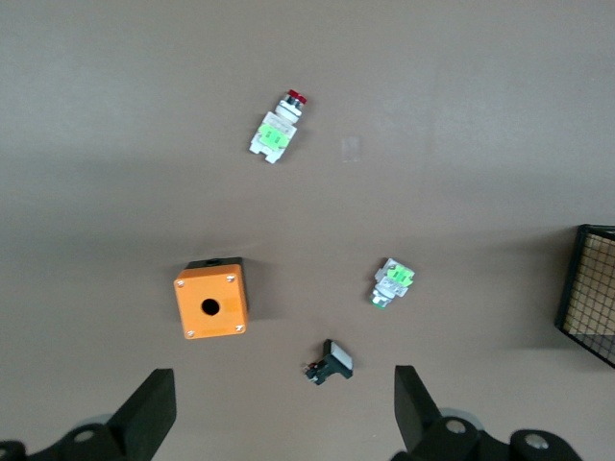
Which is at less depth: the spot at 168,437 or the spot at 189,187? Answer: The spot at 189,187
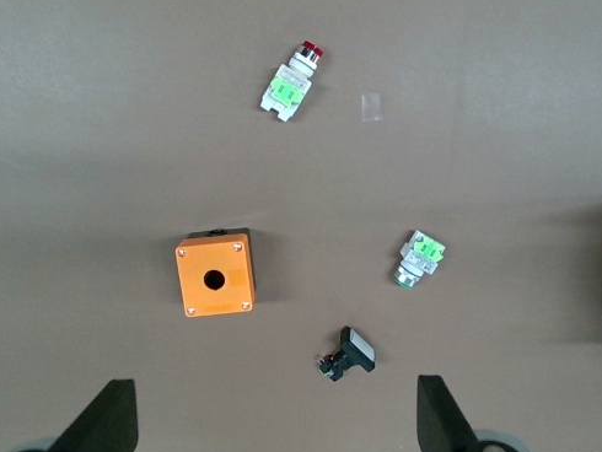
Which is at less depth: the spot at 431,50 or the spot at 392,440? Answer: The spot at 431,50
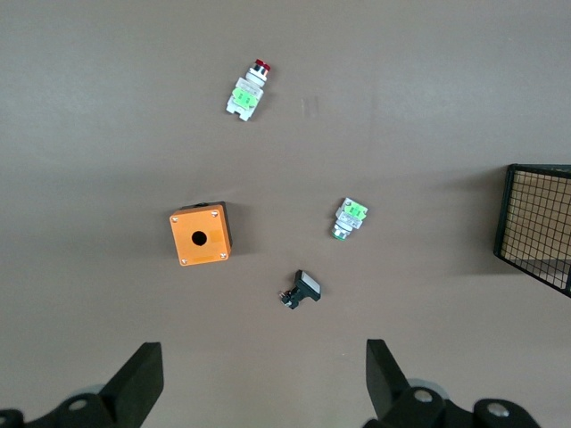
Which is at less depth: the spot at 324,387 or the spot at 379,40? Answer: The spot at 379,40
